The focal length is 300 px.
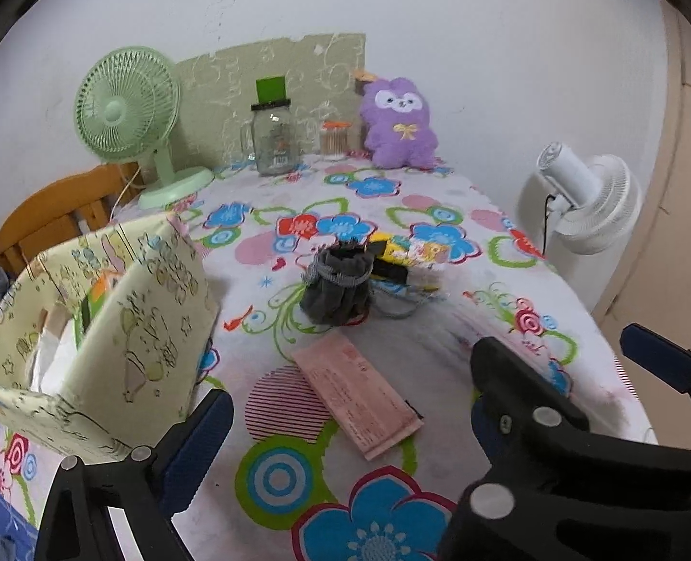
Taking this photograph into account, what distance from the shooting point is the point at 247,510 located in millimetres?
117

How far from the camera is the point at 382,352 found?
0.200 meters

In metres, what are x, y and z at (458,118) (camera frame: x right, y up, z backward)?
(0.260, 0.386, -0.583)

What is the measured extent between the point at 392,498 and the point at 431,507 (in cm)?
2.2

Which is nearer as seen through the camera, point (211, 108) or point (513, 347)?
point (513, 347)

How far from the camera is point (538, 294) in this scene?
23.9 cm

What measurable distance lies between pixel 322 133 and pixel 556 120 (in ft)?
2.064

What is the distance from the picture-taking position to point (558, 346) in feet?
0.627

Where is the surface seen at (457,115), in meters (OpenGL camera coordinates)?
(0.256, 0.392, -0.577)

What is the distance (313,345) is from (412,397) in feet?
0.249

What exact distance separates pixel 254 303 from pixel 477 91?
670 millimetres

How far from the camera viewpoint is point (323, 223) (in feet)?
1.144

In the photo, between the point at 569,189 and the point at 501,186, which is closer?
the point at 569,189

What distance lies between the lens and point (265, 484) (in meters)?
0.129

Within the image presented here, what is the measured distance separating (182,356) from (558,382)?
26.2 centimetres

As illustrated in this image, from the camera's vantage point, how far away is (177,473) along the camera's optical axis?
0.062 m

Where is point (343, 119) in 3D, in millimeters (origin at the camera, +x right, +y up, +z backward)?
(-7, 354, -581)

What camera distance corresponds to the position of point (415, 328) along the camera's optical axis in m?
0.216

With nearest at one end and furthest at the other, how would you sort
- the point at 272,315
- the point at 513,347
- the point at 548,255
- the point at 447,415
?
the point at 447,415
the point at 513,347
the point at 272,315
the point at 548,255

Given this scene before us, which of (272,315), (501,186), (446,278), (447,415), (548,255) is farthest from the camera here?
(548,255)

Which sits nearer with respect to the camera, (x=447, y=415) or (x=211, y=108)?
(x=447, y=415)

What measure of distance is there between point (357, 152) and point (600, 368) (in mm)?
587

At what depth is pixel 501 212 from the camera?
1.236ft
